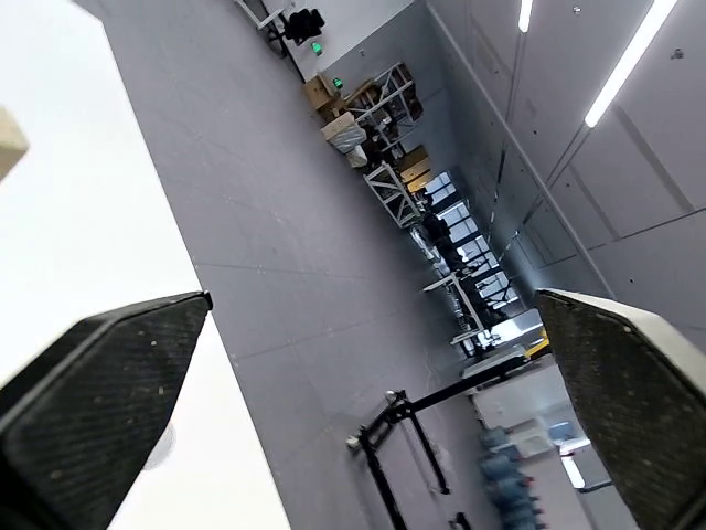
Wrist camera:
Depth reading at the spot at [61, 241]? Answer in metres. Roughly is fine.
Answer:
0.35 m
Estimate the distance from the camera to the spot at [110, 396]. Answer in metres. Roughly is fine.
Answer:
0.06 m
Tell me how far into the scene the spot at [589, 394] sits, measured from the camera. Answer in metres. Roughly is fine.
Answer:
0.08 m
